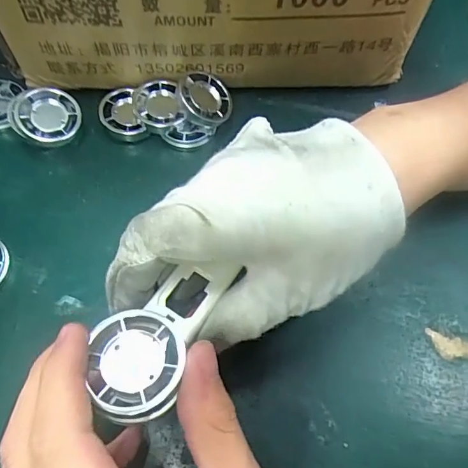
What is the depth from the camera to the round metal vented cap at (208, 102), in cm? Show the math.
Opposite edges: (205, 73), (205, 125)
Physical span across the line of sight ≈ 3.5 cm
Span in pixels = 125 - 73 = 52 px
Focal length ≈ 470 px
Distance = focal length · physical span / span in pixels = 470 · 3.5 / 52 = 31.6 cm
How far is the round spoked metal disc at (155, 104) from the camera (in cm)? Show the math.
Opposite edges: (132, 104), (180, 104)
Physical span across the line of sight ≈ 3.2 cm
Span in pixels = 180 - 132 = 48 px
Distance = focal length · physical span / span in pixels = 470 · 3.2 / 48 = 31.3 cm
